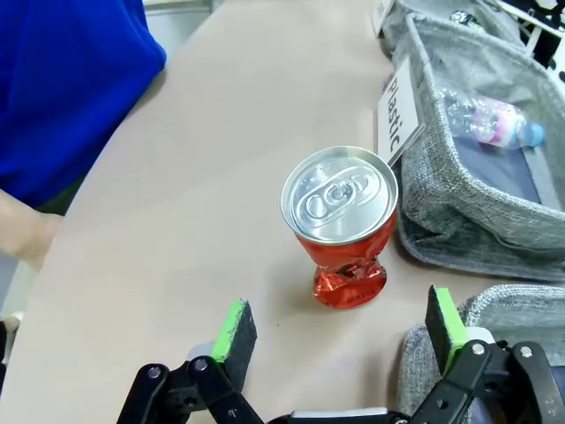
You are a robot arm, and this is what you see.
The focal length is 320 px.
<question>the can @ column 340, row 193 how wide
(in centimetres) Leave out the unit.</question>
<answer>4.3</answer>
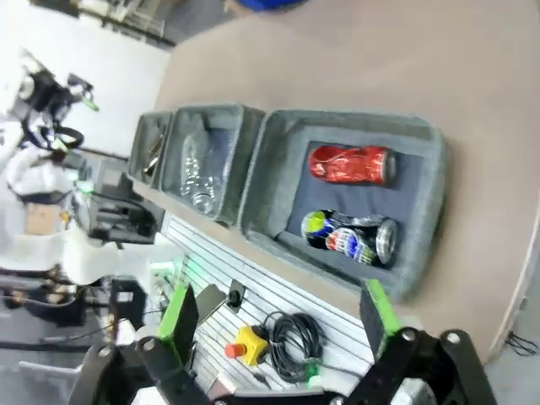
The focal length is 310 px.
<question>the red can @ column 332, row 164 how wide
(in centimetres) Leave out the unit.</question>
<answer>4.7</answer>
